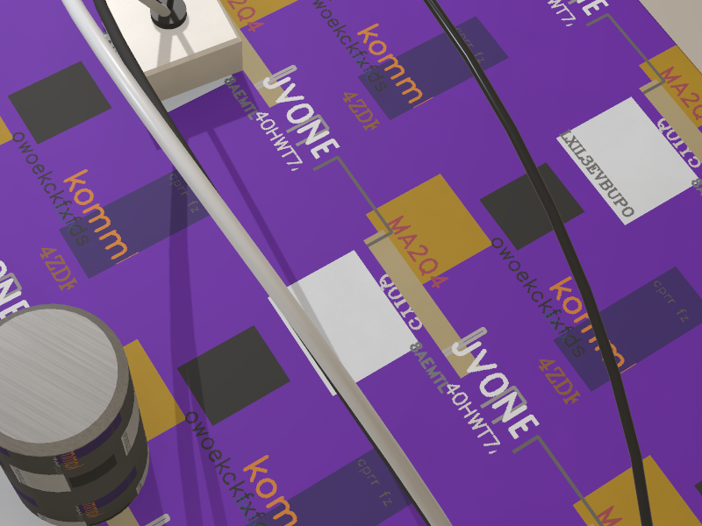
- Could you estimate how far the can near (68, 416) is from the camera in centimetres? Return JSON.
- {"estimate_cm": 54.6}
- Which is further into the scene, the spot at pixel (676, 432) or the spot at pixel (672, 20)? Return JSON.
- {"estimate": "spot at pixel (672, 20)"}
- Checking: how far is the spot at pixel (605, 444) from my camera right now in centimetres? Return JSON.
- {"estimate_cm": 68.4}
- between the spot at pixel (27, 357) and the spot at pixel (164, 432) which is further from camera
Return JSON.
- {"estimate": "spot at pixel (164, 432)"}
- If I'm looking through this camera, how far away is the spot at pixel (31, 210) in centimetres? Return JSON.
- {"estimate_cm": 72.0}
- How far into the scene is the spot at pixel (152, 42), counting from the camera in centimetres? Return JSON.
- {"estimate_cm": 73.1}
